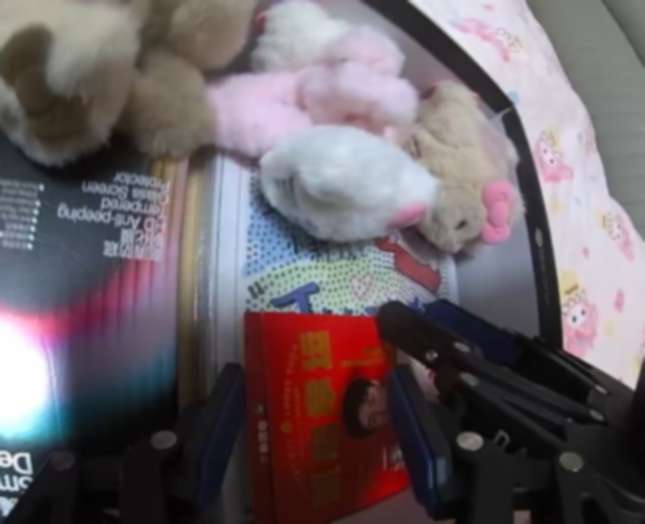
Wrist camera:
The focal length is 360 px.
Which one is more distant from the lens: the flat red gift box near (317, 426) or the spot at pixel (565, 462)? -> the flat red gift box near (317, 426)
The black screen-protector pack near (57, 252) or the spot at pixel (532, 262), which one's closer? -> the black screen-protector pack near (57, 252)
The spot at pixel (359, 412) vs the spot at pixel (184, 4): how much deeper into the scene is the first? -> about 4.3 cm
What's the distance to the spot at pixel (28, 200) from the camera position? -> about 8.8 cm
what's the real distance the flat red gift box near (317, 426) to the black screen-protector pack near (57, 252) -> about 11.6 cm
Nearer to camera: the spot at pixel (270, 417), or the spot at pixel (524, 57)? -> the spot at pixel (270, 417)
